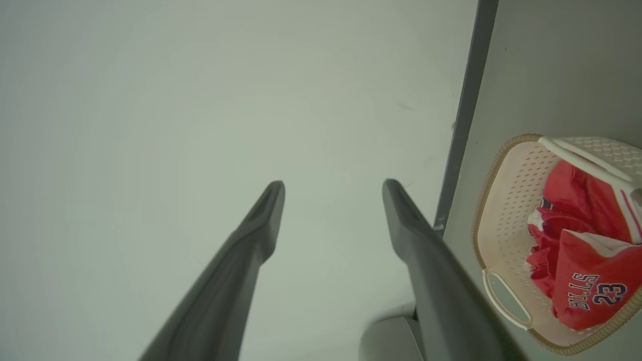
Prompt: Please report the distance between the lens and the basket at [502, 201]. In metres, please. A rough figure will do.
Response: 0.43

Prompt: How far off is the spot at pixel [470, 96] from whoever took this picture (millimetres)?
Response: 574

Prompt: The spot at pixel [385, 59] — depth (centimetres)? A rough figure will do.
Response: 50

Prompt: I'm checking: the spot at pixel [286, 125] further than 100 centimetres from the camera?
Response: no

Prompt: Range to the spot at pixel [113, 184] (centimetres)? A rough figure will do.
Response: 54

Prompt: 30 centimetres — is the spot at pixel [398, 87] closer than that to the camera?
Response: no

